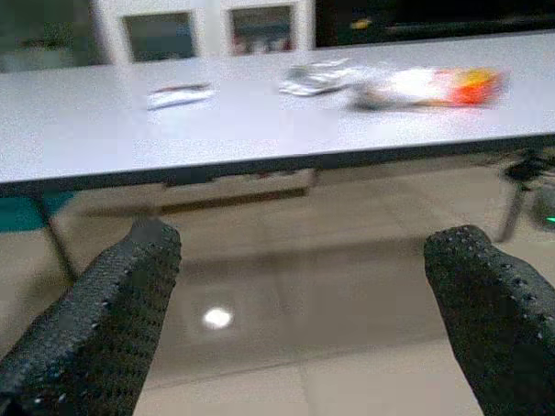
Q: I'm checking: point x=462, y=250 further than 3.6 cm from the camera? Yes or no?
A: yes
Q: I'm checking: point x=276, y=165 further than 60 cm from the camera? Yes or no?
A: no
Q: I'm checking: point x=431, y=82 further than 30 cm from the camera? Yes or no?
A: yes
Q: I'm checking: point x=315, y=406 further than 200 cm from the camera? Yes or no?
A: no
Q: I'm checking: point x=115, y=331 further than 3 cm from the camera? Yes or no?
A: yes
